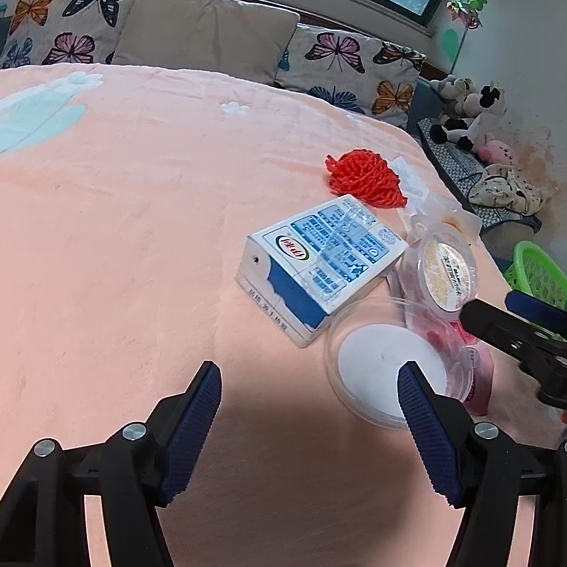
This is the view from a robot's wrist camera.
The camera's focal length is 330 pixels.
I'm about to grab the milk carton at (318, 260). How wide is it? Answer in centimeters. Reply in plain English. A grasp on the milk carton at (318, 260) requires a jaw opening of about 6.5 cm.
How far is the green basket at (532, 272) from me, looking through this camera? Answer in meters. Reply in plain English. The distance from the camera to the green basket at (532, 272) is 0.453 m.
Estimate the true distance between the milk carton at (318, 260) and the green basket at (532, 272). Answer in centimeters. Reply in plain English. The Euclidean distance from the milk carton at (318, 260) to the green basket at (532, 272) measures 45.1 cm.
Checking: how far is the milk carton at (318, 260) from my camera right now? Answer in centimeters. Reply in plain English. Measured from the camera, the milk carton at (318, 260) is 19.2 cm away.
